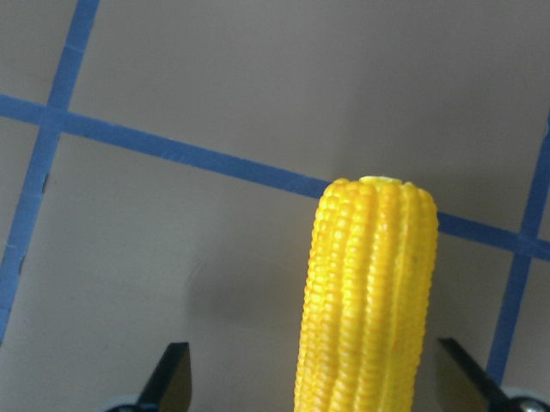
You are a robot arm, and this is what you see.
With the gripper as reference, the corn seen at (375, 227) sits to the right.
